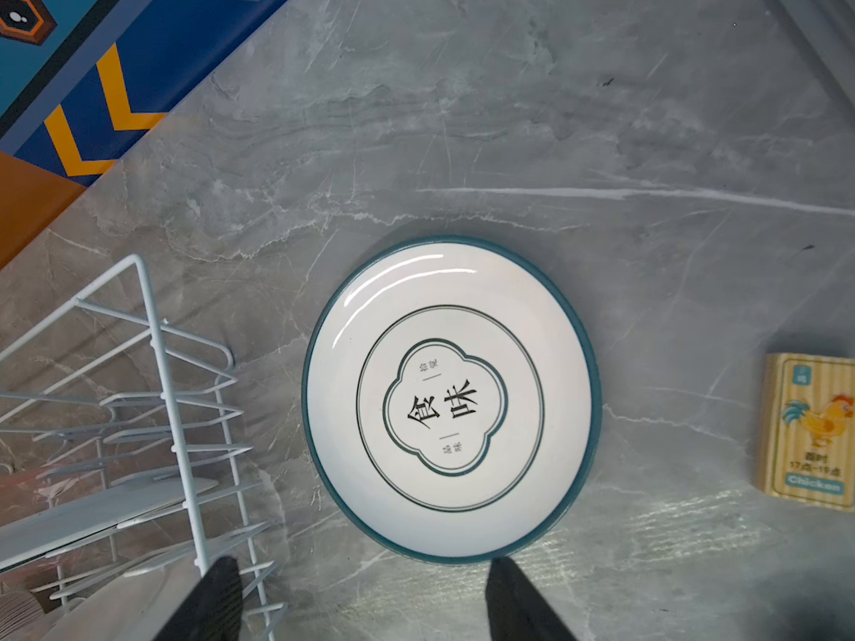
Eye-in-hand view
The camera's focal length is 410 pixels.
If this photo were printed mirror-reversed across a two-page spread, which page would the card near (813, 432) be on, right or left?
left
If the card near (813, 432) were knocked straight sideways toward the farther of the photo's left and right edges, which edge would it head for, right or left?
left
